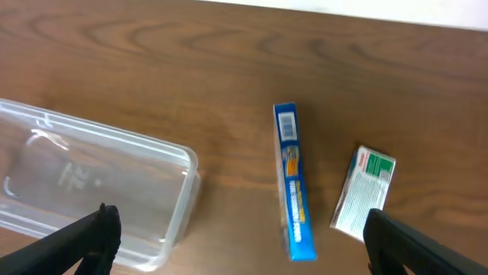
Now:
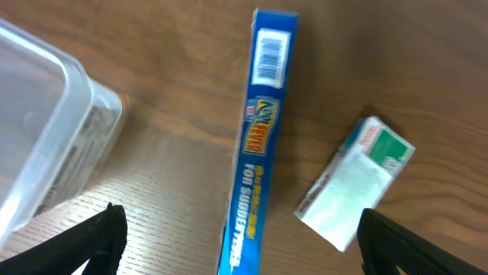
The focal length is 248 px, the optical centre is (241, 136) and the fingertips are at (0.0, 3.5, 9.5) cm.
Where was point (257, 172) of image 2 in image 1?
[296, 184]
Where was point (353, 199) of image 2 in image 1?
[367, 205]
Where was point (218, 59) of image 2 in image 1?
[252, 135]
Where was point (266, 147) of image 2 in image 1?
[297, 171]
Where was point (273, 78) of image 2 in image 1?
[292, 135]
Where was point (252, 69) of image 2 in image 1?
[279, 134]
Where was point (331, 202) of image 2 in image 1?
[352, 209]
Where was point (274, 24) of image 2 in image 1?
[284, 109]
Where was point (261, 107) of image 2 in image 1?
[290, 151]
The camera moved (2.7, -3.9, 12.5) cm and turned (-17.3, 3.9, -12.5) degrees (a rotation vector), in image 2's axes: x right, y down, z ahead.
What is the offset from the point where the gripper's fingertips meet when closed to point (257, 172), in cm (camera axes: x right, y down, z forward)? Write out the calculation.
Match in image 1: (296, 184)
Lens distortion: small
With the camera's turn undone = (296, 184) rotated by (17.3, -3.9, 12.5) degrees = (274, 118)
Shift in y = 118 - 172 = -54 px
Pixels from centre = 118 - 136 = -18 px
Depth = (focal length * move down - pixels from centre * move ahead) / shift = (248 * (-3.9) - (-18) * 12.5) / (-54) = (-967.2 - (-225)) / (-54) = -742.2 / (-54) = 13.7 cm
Right of the camera = (x - centre x) * depth / focal length = (257 - 241) * 13.7 / 248 = 0.9 cm
Down from the camera = (y - centre y) * depth / focal length = (172 - 136) * 13.7 / 248 = 2.0 cm
From the fingertips = (right, down, depth) - fingertips = (0.9, 2.0, 13.7) - (0.0, 3.5, 9.5) = (0.9, -1.5, 4.2) cm
Would the fingertips close on that exact spot? no
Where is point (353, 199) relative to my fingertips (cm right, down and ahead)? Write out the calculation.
Match in image 1: (367, 205)
Lens distortion: small
With the camera's turn undone = (367, 205) rotated by (17.3, -3.9, 12.5) degrees = (332, 150)
Shift in y = 150 - 199 = -49 px
Pixels from centre = 150 - 136 = 14 px
Depth = (focal length * move down - pixels from centre * move ahead) / shift = (248 * (-3.9) - 14 * 12.5) / (-49) = (-967.2 - 175) / (-49) = -1142.2 / (-49) = 23.3 cm
Right of the camera = (x - centre x) * depth / focal length = (353 - 241) * 23.3 / 248 = 10.5 cm
Down from the camera = (y - centre y) * depth / focal length = (199 - 136) * 23.3 / 248 = 5.9 cm
From the fingertips = (right, down, depth) - fingertips = (10.5, 5.9, 23.3) - (0.0, 3.5, 9.5) = (10.5, 2.4, 13.8) cm
Would the fingertips close on that exact spot? no
